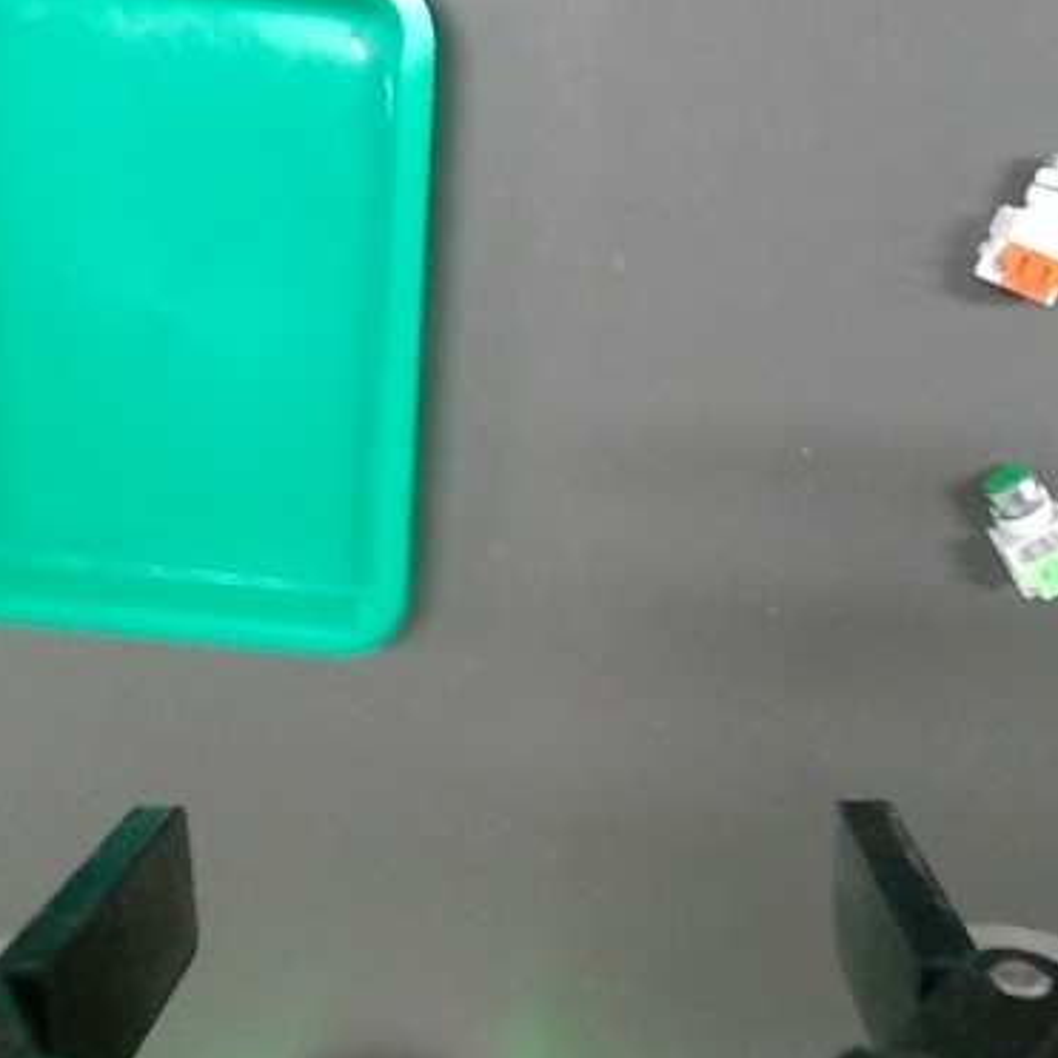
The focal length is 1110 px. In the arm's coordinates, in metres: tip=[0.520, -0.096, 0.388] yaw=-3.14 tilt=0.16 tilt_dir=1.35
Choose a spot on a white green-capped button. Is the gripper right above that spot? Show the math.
White green-capped button: pixel (1036, 537)
Spot straight below the gripper: (594, 389)
Gap right in the picture ≈ 0.213 m
Gap up in the picture ≈ -0.070 m
Picture right, in the arm's axes = (cos(yaw), sin(yaw)) = (cos(-3.14), sin(-3.14)) = (-1.000, -0.002)
Picture up, in the arm's axes = (-sin(yaw), cos(yaw)) = (0.002, -1.000)
Move = gap right × picture right + gap up × picture up = 0.213 × (-1.000, -0.002) + (-0.070) × (0.002, -1.000) = (-0.213, 0.070) m
New position = tip + move = (0.520, -0.096) + (-0.213, 0.070) = (0.307, -0.026) m
Length of the move = √((-0.213)² + 0.070²) = 0.224 m
Lined up (within 0.02 m)? 0.224 ≥ 0.02, so no
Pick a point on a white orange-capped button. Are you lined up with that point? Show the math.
White orange-capped button: pixel (1036, 238)
Spot straight below the gripper: (594, 389)
Gap right in the picture ≈ 0.200 m
Gap up in the picture ≈ 0.072 m
Picture right, in the arm's axes = (cos(yaw), sin(yaw)) = (cos(-3.14), sin(-3.14)) = (-1.000, -0.002)
Picture up, in the arm's axes = (-sin(yaw), cos(yaw)) = (0.002, -1.000)
Move = gap right × picture right + gap up × picture up = 0.200 × (-1.000, -0.002) + 0.072 × (0.002, -1.000) = (-0.200, -0.072) m
New position = tip + move = (0.520, -0.096) + (-0.200, -0.072) = (0.320, -0.168) m
Length of the move = √((-0.200)² + (-0.072)²) = 0.213 m
Lined up (within 0.02 m)? 0.213 ≥ 0.02, so no
